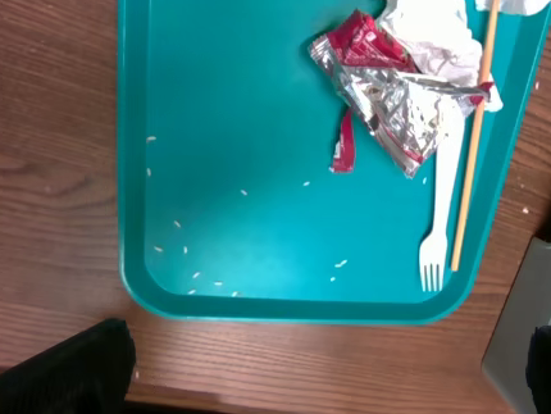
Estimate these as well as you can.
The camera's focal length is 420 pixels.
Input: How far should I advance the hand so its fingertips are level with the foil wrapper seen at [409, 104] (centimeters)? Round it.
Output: about 22 cm
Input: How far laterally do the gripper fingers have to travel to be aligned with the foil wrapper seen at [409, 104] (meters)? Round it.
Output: 0.05 m right
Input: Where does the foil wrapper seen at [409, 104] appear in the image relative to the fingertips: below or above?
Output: above
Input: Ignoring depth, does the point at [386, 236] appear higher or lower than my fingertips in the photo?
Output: higher
